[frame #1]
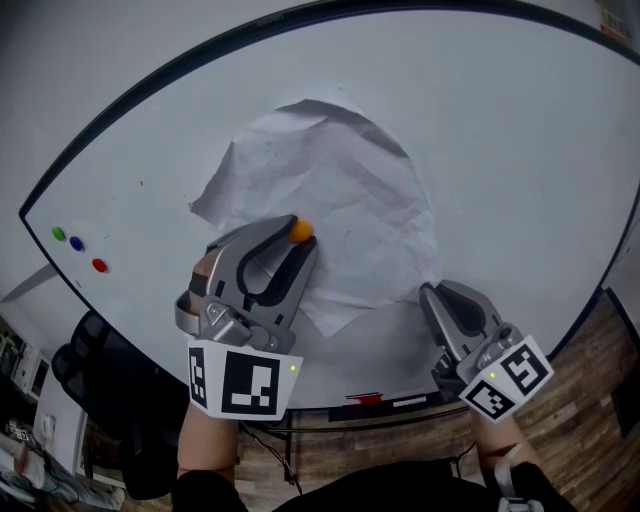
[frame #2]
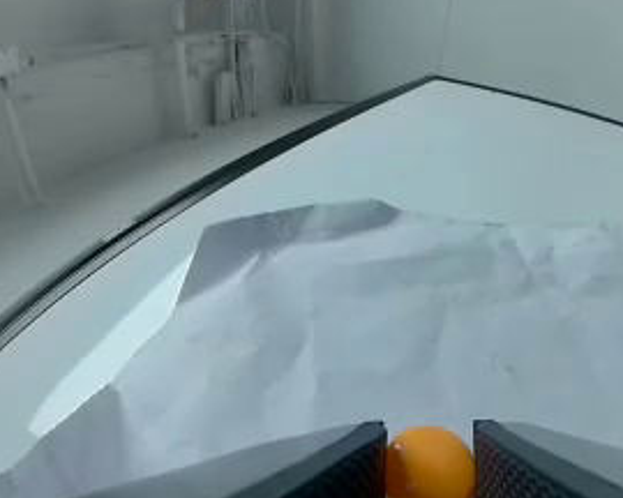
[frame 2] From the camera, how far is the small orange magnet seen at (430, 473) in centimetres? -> 9.6
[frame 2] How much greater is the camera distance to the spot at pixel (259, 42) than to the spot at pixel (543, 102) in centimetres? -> 143.7
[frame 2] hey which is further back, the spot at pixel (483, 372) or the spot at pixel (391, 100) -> spot at pixel (391, 100)
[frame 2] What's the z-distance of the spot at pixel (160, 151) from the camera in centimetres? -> 162.7
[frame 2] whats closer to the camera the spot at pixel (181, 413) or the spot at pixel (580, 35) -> spot at pixel (181, 413)
